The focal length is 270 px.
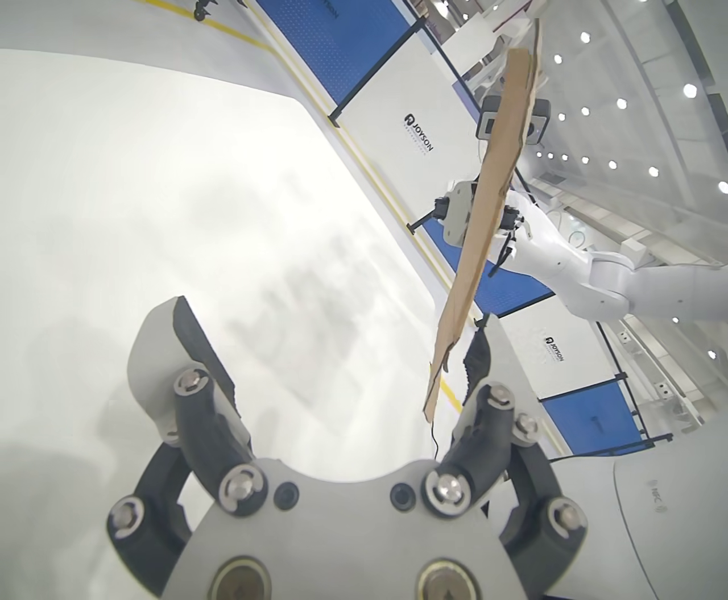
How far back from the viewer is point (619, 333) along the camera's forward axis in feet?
12.582

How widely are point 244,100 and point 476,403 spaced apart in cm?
52.5

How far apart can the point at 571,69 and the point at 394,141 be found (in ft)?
14.297

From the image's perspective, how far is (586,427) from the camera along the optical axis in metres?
3.201

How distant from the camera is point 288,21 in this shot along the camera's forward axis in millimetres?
2440

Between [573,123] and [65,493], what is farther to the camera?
[573,123]

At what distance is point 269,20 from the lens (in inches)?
98.03

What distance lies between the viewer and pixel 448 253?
3.077 meters

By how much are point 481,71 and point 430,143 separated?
10.134ft

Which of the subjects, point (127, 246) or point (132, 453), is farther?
point (127, 246)

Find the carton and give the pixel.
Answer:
[489, 187]

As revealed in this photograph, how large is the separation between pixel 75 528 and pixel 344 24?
3.449 meters

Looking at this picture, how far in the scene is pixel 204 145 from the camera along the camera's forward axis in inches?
11.97

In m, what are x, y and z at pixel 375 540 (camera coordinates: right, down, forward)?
(0.005, 0.045, 0.050)

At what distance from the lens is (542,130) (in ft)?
0.863

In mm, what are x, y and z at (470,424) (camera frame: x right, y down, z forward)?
(35, 34, 76)

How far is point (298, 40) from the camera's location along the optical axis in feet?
8.195

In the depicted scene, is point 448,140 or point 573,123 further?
point 573,123
